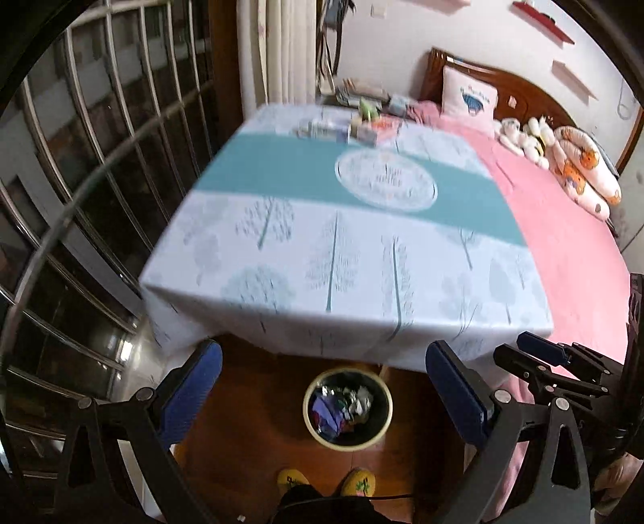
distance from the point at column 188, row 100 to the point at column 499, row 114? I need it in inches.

67.6 in

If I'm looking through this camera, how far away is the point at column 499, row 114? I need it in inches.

41.4 in

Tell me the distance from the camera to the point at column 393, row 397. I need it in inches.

30.9 in

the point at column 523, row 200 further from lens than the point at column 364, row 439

yes

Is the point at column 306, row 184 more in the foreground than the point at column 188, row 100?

yes

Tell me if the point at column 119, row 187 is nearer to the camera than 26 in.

yes

